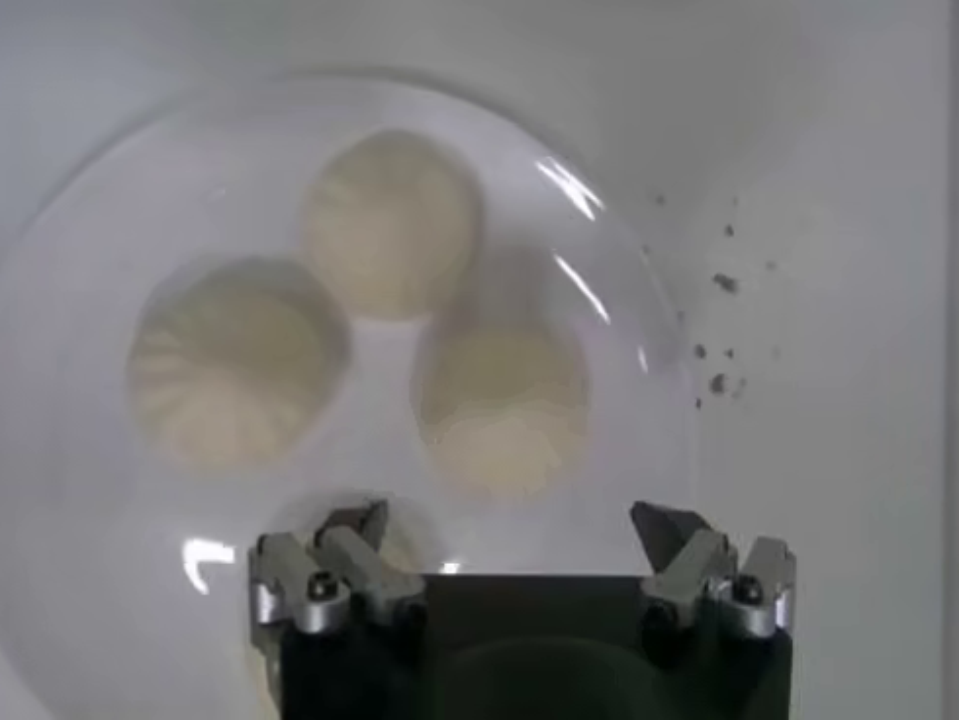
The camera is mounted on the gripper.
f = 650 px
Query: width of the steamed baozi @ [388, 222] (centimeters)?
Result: 8.1 cm
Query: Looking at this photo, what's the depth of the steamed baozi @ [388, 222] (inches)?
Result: 12.0 in
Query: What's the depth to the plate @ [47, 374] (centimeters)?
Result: 26.4 cm
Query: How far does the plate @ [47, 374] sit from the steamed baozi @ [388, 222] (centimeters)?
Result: 15.7 cm
